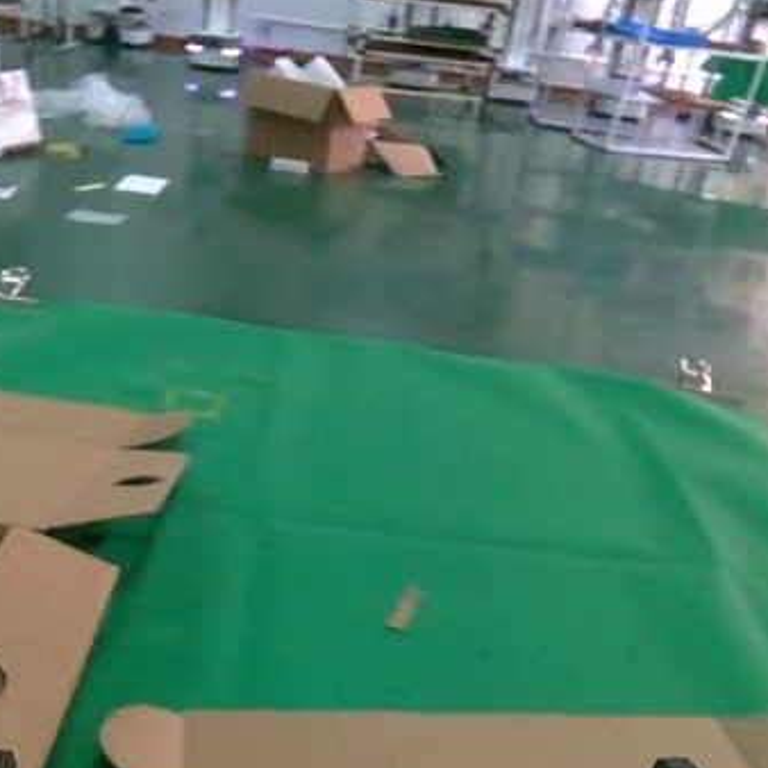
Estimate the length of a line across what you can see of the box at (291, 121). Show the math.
Real size ≈ 57.6 cm
Edge pixels: (249, 115), (370, 134)
Size in pixels = √((370 - 249)² + (134 - 115)²) = 122 px
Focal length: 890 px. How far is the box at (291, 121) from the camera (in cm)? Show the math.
Distance from the camera = focal length × real size / size in pixels = 890 × 57.6 / 122 = 420.2 cm
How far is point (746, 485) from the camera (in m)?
0.613
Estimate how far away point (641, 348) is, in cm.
290.4
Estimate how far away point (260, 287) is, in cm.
297.4
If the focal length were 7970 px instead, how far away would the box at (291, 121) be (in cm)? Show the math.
Distance from the camera = focal length × real size / size in pixels = 7970 × 57.6 / 122 = 3762.9 cm
